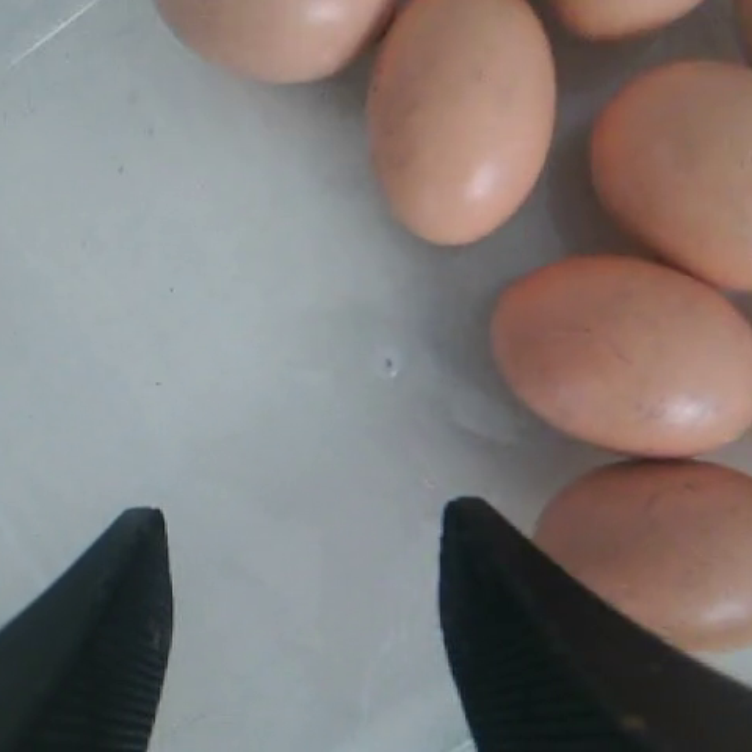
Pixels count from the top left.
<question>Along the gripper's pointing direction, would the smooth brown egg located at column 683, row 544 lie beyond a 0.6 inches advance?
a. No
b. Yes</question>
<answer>b. Yes</answer>
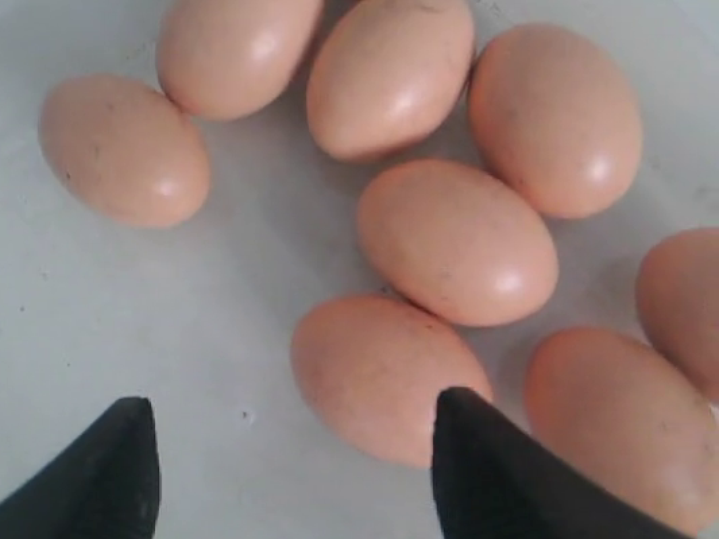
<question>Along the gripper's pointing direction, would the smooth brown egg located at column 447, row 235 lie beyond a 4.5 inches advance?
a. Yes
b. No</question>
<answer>b. No</answer>
